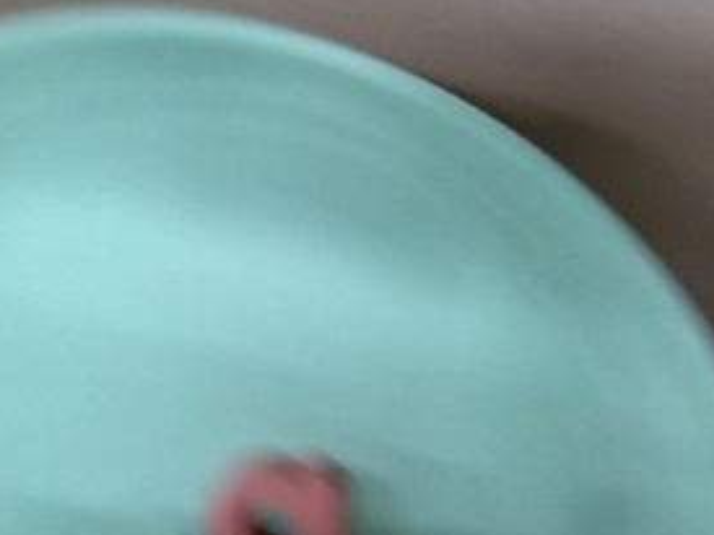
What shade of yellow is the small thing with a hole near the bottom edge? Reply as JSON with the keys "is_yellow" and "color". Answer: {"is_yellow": false, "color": "pinkish red"}
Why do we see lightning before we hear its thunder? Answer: Light travels through air much faster than sound does.
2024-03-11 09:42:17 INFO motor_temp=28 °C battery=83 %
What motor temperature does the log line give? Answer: The log line gives a motor temperature of 28 °C.
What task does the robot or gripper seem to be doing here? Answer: Probably picking up or placing a small item
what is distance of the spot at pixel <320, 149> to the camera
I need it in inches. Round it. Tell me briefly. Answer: Looks like 7 inches.
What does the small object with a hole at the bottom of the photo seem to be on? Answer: A round blue-green plate
